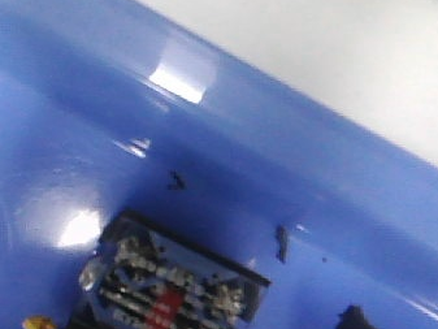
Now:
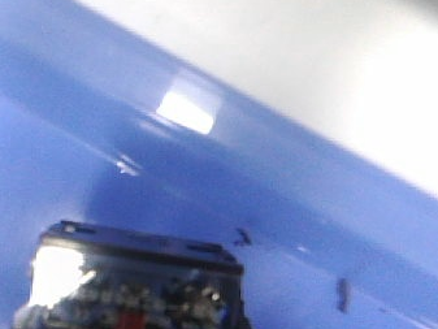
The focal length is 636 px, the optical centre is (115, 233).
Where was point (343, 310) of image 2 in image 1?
[282, 259]
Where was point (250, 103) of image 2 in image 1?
[172, 24]
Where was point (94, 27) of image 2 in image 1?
out of view
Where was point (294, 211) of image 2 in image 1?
[223, 147]
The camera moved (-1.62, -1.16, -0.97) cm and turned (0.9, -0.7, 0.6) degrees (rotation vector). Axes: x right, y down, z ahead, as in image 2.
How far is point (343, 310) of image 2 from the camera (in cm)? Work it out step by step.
Same point in image 1: (282, 259)
Lens distortion: small
Without the rotation = (282, 259) rotated by (-0.9, 0.7, -0.6) degrees = (291, 267)
Disparity in x = 291 - 343 = -52 px
Pixels from centre = 291 - 115 = 176 px
Depth = (focal length · move right - pixels from centre · move ahead) / disparity = (636 · (-1.62) - 176 · (-0.97)) / (-52) = (-1030.32 - (-170.72)) / (-52) = -859.6 / (-52) = 16.5 cm
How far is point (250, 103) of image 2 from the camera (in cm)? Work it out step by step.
Same point in image 1: (172, 24)
Lens distortion: small
Without the rotation = (172, 24) rotated by (-0.9, 0.7, -0.6) degrees = (177, 34)
Disparity in x = 177 - 250 = -73 px
Pixels from centre = 177 - 115 = 62 px
Depth = (focal length · move right - pixels from centre · move ahead) / disparity = (636 · (-1.62) - 62 · (-0.97)) / (-73) = (-1030.32 - (-60.14)) / (-73) = -970.18 / (-73) = 13.3 cm
